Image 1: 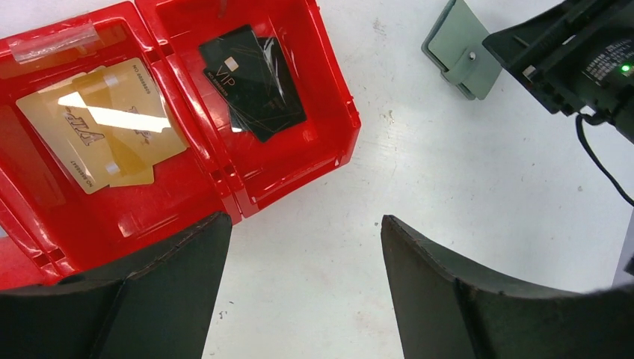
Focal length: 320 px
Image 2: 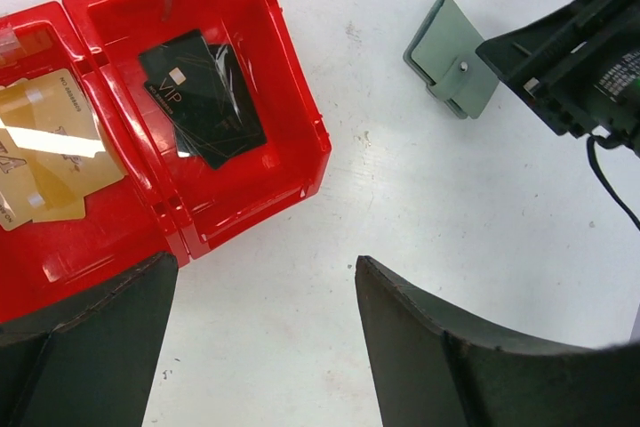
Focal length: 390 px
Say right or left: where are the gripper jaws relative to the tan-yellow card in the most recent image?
right

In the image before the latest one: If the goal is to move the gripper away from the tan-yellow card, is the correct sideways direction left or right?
right

